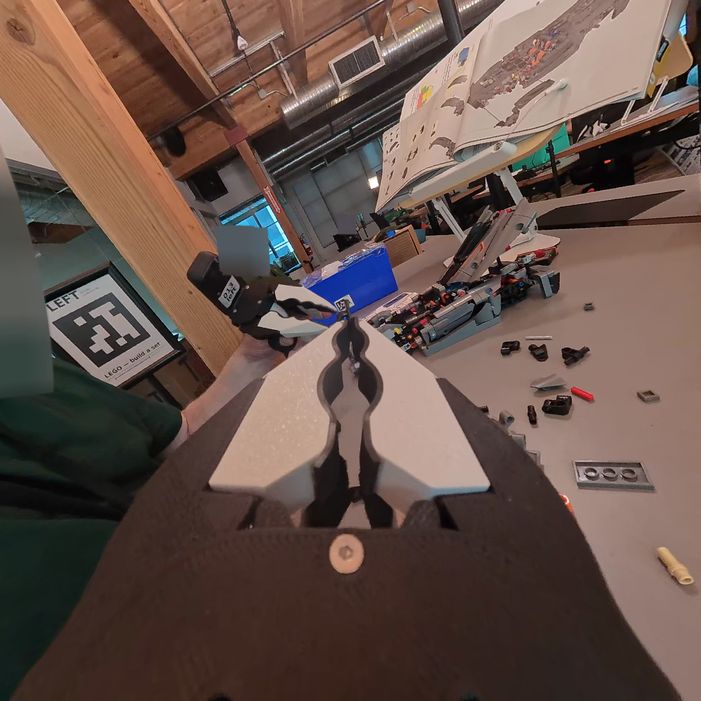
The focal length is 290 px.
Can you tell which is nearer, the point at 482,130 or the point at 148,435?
the point at 148,435

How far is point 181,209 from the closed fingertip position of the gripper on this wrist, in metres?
0.900

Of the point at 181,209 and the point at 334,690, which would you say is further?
the point at 181,209

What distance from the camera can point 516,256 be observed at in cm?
51.6

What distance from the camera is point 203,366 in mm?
3315

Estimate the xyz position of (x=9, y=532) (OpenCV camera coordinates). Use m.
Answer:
(-0.259, 0.138, 0.223)

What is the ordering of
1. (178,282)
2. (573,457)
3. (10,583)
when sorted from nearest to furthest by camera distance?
(573,457) → (10,583) → (178,282)

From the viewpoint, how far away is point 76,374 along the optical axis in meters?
0.375

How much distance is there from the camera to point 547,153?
2168 millimetres

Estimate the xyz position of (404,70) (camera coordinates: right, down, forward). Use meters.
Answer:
(0.892, -4.609, 4.838)

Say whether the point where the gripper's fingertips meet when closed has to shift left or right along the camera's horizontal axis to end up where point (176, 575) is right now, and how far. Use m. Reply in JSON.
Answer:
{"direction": "left", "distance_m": 0.028}

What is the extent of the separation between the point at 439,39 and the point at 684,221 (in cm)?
570.8

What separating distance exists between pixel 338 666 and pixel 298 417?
49 mm

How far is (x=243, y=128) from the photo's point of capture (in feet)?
14.919

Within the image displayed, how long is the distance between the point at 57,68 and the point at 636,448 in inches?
44.81

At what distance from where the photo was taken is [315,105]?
13.751 ft

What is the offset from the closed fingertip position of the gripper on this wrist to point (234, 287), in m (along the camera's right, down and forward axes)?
(-0.162, -0.072, 0.258)

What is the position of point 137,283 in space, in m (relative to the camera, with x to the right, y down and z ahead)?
(-2.174, -0.680, 3.002)

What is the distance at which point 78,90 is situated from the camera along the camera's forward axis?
65.1cm

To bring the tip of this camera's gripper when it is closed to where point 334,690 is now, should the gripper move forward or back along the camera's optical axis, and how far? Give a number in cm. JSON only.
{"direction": "back", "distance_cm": 11.6}

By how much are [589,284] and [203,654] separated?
0.437 meters

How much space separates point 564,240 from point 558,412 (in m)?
0.408

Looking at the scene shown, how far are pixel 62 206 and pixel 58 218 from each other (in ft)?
0.554

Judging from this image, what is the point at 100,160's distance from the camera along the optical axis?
2.291ft

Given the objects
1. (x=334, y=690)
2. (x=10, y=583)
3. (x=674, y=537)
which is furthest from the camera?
(x=10, y=583)

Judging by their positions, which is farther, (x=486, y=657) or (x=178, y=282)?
(x=178, y=282)

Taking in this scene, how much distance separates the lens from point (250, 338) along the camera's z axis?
1.472 feet
